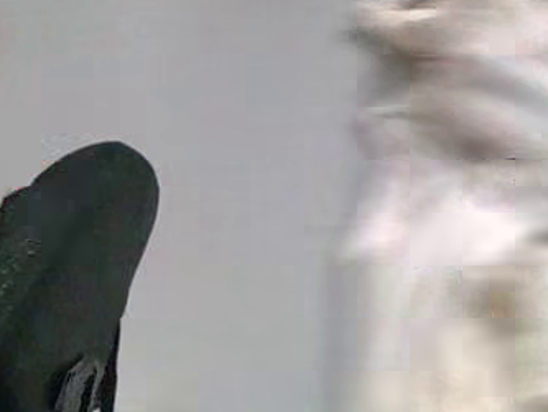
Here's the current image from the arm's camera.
the point at (x=323, y=318) or the point at (x=40, y=383) farther away: The point at (x=323, y=318)
distance from the point at (x=68, y=226) to the point at (x=510, y=147): 26.7 cm
depth of the point at (x=510, y=147): 30.5 cm
range to the point at (x=407, y=42): 44.7 cm
greater camera distance (the point at (x=501, y=27), the point at (x=68, y=226)): The point at (x=501, y=27)
direct distance the point at (x=501, y=27)–the point at (x=448, y=117): 6.1 cm
the point at (x=448, y=117) depth: 33.7 cm
the point at (x=323, y=318) to the point at (x=407, y=42) straight line: 25.1 cm
